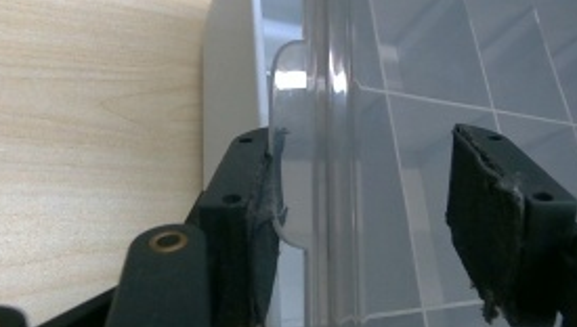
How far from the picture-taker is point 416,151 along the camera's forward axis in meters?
0.227

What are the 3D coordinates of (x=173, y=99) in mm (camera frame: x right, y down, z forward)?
(-49, -28, 200)

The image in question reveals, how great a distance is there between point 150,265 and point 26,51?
0.151 m

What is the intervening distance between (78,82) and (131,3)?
4.6cm

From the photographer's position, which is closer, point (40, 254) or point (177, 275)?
point (177, 275)

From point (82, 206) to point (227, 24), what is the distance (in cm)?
8.5

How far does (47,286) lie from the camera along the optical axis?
161 millimetres

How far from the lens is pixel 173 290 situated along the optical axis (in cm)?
6.2

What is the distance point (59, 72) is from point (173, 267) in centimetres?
14.7

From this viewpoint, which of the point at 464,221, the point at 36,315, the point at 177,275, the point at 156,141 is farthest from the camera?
the point at 156,141

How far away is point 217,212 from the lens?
74mm

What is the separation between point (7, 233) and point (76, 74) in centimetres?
6.4

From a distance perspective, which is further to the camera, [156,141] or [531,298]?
[156,141]

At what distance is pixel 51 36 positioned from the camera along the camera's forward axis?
0.611 ft

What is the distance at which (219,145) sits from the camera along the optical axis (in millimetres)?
172

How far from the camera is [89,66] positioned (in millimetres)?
189

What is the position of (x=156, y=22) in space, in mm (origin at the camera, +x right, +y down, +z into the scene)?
(-59, -64, 208)

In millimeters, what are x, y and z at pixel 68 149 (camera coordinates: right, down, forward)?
(-81, -5, 176)

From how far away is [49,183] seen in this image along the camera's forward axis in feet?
0.559

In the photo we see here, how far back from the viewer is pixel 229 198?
0.077 metres

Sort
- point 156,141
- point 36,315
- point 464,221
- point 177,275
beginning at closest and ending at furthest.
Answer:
point 177,275, point 464,221, point 36,315, point 156,141

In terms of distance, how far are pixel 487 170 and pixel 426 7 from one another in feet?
0.546

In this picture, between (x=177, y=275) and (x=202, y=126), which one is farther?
(x=202, y=126)
